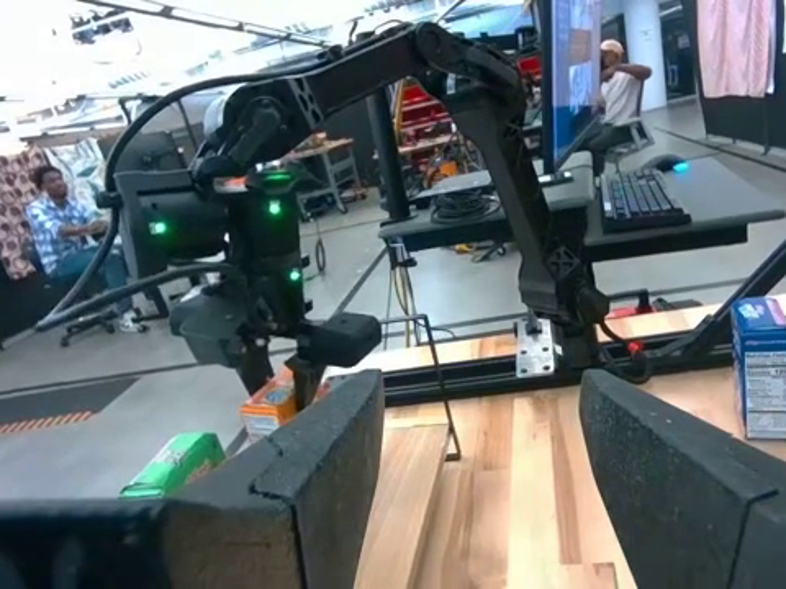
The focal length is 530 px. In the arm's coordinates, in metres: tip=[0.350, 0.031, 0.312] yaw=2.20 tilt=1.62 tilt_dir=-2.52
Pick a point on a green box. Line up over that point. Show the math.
Green box: pixel (192, 455)
Spot straight below the gripper: below the image
Offset right in the image: about -0.241 m
Offset up in the image: about 0.263 m
Image right, in the arm's axes = (cos(yaw), sin(yaw)) = (cos(2.20), sin(2.20)) = (-0.589, 0.808)
Image up, in the arm's axes = (-sin(yaw), cos(yaw)) = (-0.808, -0.589)
Move = offset right * image right + offset up * image up = -0.241 * (-0.589, 0.808) + 0.263 * (-0.808, -0.589) = (-0.071, -0.350) m
Target = tip + move = (0.350, 0.031) + (-0.071, -0.350) = (0.279, -0.319) m
Length of the move = sqrt((-0.071)^2 + (-0.350)^2) = 0.357 m
Lined up already (within 0.02 m)? 0.357 >= 0.02, so no
